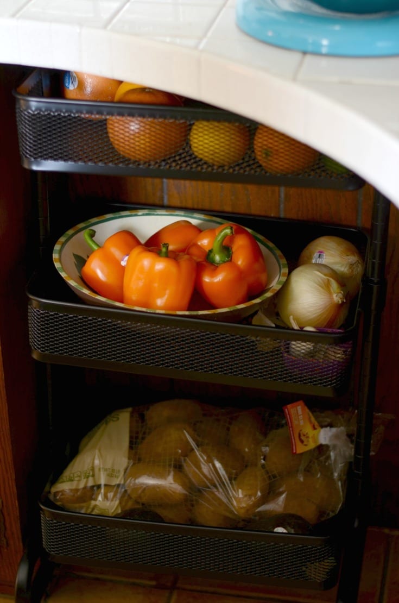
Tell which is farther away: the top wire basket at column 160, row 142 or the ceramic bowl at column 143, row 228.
the ceramic bowl
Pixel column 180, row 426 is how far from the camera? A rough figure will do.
1.6m
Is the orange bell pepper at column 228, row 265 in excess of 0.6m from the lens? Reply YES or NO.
YES
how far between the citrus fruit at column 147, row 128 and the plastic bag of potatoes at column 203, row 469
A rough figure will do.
0.5m
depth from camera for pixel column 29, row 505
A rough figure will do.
1.7m
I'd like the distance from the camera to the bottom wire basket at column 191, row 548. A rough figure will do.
1.6m
